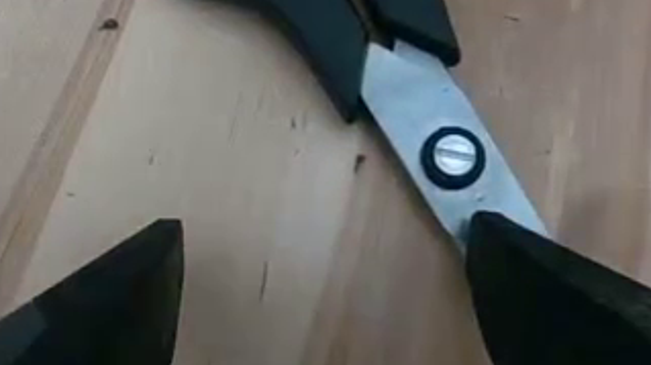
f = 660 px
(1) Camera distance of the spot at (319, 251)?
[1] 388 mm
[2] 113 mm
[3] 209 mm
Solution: [2] 113 mm
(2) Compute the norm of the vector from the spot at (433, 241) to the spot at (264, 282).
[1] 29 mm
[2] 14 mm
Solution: [1] 29 mm
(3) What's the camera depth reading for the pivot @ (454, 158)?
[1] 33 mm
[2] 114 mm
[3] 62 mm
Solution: [2] 114 mm
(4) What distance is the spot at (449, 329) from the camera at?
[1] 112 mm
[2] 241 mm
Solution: [1] 112 mm
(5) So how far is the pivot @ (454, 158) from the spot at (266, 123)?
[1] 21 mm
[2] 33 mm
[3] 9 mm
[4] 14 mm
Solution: [2] 33 mm
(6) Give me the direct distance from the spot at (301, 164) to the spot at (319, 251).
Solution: 16 mm
